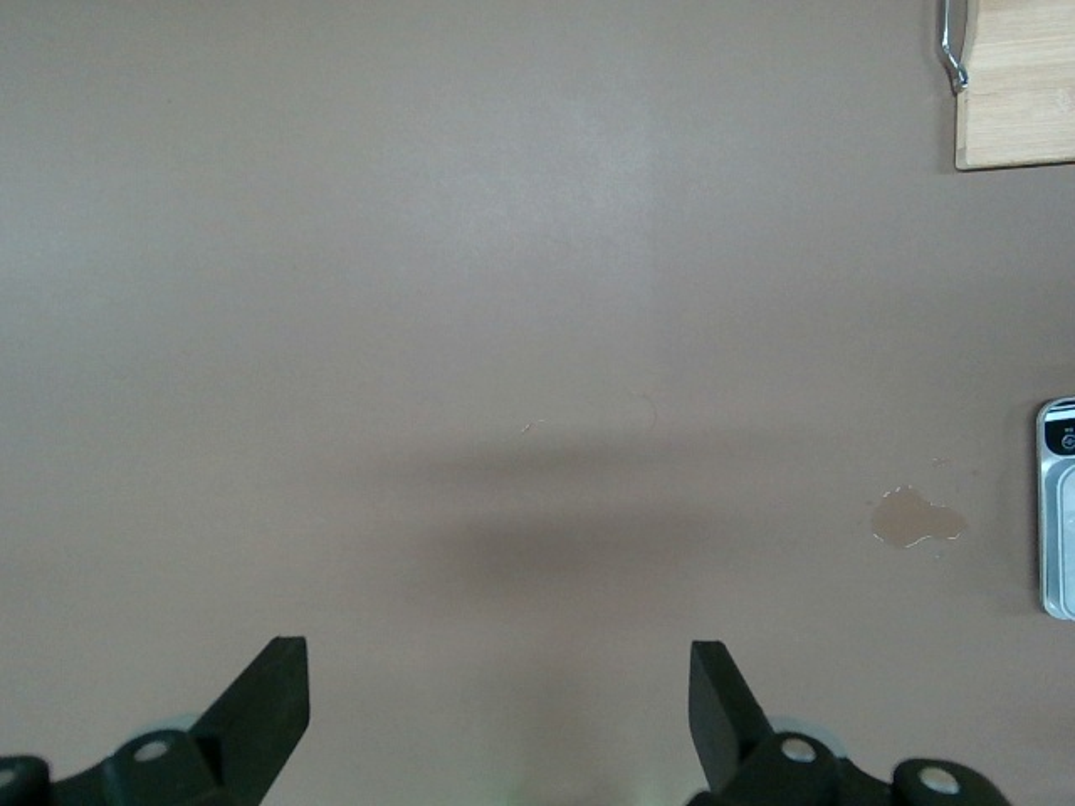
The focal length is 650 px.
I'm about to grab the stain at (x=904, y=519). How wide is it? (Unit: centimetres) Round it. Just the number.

5

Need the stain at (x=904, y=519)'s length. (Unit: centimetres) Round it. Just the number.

7

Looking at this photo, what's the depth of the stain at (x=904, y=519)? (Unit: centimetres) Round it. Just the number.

59

